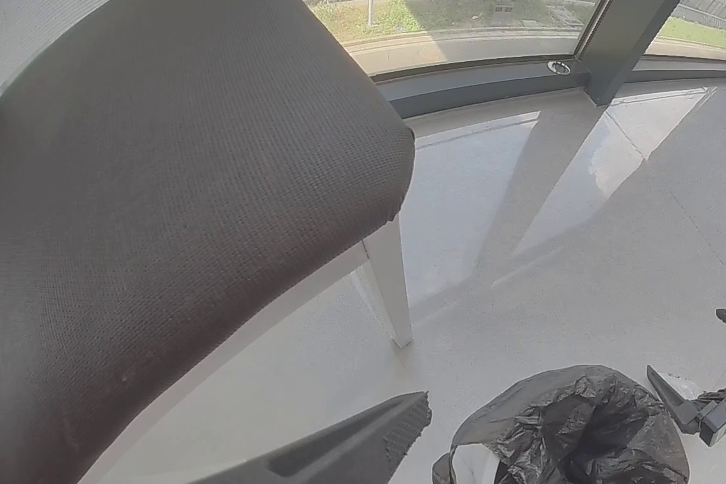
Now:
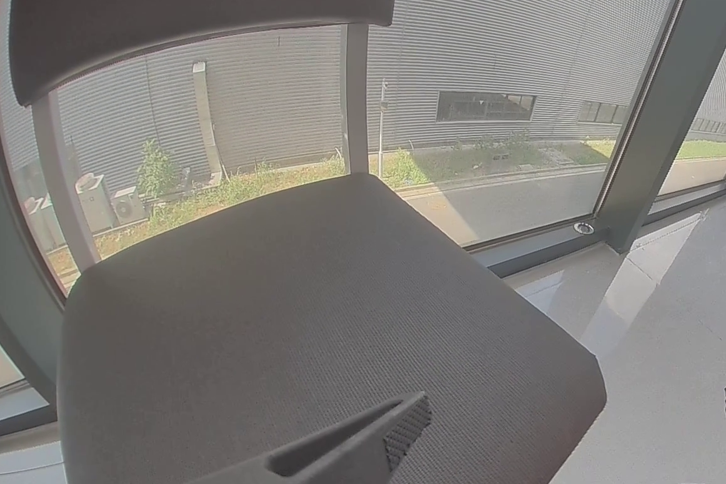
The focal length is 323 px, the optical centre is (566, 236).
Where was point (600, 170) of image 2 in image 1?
[588, 3]
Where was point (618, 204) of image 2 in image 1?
[600, 53]
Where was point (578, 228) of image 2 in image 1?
[552, 67]
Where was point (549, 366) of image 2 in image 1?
[319, 125]
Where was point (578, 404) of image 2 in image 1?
[339, 187]
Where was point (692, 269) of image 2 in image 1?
[677, 140]
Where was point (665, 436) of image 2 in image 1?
[603, 308]
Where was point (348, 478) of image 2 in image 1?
on the gripper
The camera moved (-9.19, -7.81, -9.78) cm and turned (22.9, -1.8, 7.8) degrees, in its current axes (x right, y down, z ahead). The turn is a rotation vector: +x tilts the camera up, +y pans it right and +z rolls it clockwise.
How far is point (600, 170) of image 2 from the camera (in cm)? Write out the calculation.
In image 1: (588, 3)
Lens distortion: too large to triangulate
Depth by eye: about 107.5 cm
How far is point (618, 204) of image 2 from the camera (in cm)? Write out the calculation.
In image 1: (600, 53)
Lens distortion: too large to triangulate
Depth by eye: about 110.7 cm
